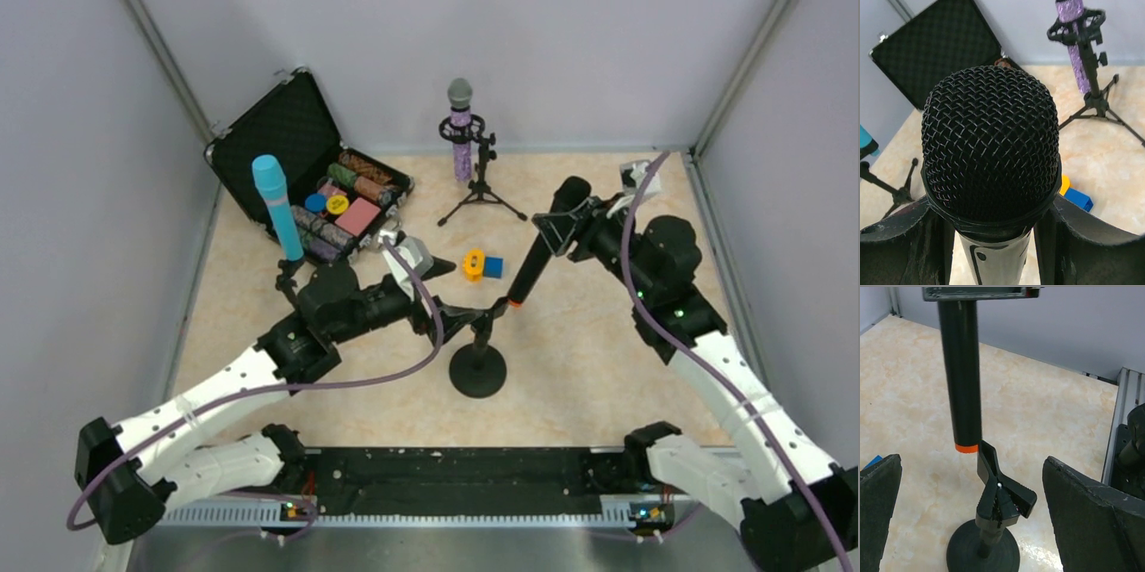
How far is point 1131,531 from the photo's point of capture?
0.231ft

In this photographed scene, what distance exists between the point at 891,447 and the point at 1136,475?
18.19 inches

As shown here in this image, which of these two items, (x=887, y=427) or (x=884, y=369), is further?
(x=884, y=369)

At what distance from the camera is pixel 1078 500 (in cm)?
10.2

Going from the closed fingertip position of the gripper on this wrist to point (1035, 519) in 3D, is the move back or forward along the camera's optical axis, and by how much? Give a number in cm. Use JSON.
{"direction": "forward", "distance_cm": 29.0}

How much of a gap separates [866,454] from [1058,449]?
37.8cm

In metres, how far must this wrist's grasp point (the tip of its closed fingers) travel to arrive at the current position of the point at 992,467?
0.084

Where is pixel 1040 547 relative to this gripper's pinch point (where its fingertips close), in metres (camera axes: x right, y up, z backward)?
(0.078, -0.166, -0.263)

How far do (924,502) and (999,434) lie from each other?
0.672ft

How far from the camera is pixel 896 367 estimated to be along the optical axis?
0.625 meters

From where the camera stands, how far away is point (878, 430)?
499mm

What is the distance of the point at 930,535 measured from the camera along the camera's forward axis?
15.47 inches

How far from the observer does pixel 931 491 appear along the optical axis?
1.437 feet

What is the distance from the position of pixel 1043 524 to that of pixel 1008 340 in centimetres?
55.1

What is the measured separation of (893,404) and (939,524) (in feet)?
0.951

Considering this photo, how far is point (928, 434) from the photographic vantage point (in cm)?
51.2

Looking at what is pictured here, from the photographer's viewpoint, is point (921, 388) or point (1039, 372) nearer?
point (921, 388)

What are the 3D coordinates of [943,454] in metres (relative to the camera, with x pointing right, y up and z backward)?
(-0.114, -0.048, -0.489)

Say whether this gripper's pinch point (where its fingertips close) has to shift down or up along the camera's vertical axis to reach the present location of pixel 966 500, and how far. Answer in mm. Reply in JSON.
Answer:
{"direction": "down", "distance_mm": 104}

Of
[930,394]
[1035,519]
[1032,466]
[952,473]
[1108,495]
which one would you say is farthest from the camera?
[930,394]

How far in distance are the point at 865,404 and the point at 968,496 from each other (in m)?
0.315

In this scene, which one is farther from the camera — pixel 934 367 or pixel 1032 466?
pixel 934 367

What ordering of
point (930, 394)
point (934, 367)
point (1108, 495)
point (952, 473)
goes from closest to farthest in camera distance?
point (1108, 495), point (952, 473), point (930, 394), point (934, 367)

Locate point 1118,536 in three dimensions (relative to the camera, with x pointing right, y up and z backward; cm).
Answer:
(3.2, -3.0, -7.6)

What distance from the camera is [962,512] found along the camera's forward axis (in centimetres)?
42.4

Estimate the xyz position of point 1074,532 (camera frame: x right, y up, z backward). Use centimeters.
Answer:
(2.8, -4.1, -10.6)

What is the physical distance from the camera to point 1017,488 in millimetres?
217
